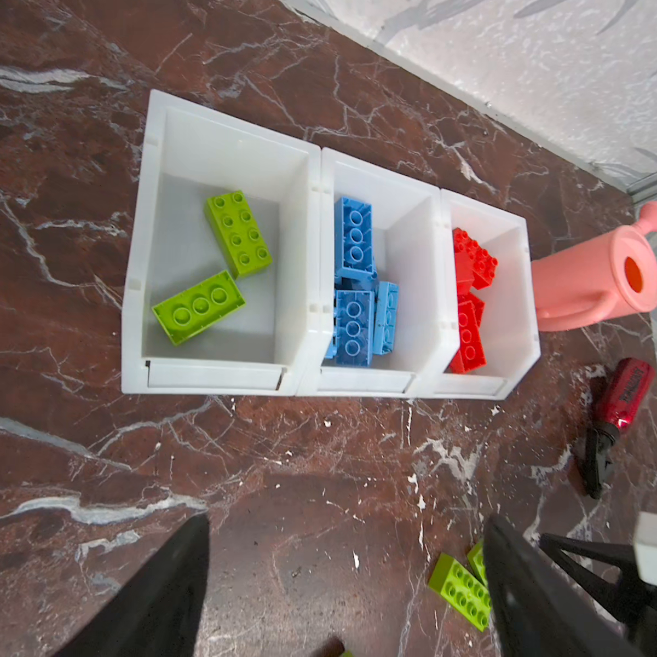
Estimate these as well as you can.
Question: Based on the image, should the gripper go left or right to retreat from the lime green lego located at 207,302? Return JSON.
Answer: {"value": "right"}

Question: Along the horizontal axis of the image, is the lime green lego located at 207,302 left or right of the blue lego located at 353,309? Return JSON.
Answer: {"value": "left"}

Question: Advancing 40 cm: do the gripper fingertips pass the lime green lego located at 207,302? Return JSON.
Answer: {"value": true}

